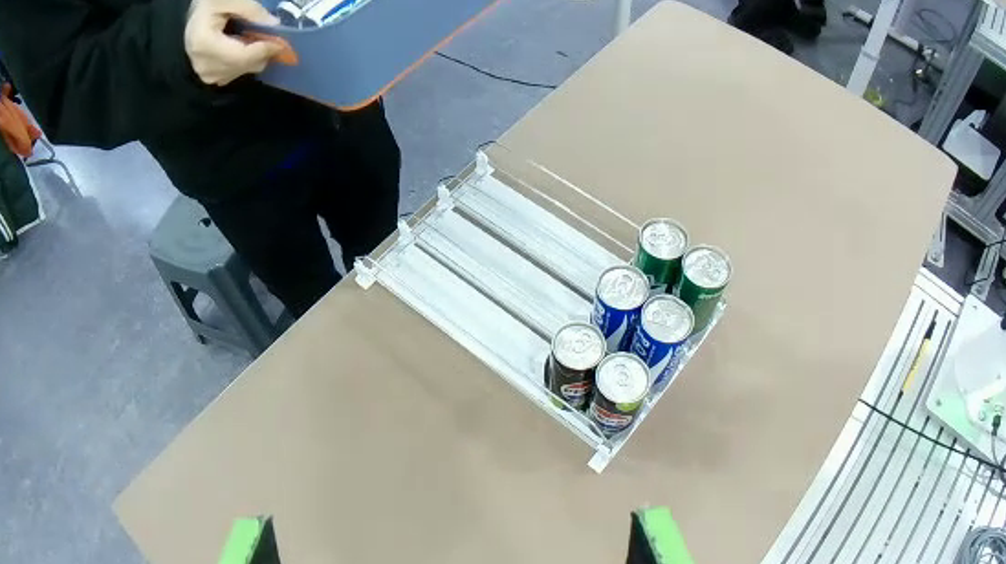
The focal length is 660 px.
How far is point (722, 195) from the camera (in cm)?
83.3
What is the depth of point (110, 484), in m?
1.627
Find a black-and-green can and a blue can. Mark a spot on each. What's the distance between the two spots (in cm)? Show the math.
Black-and-green can: pixel (662, 237), depth: about 64.6 cm
Blue can: pixel (622, 295), depth: about 61.7 cm
Gap across the image: about 8.0 cm
Depth gap = 64.6 - 61.7 = 2.9 cm
Distance = sqrt(gap across the image^2 + depth gap^2) = sqrt(8.0^2 + 2.9^2) = 8.5 cm
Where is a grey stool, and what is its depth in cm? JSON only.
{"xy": [193, 259], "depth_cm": 145.0}
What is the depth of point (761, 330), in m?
0.737
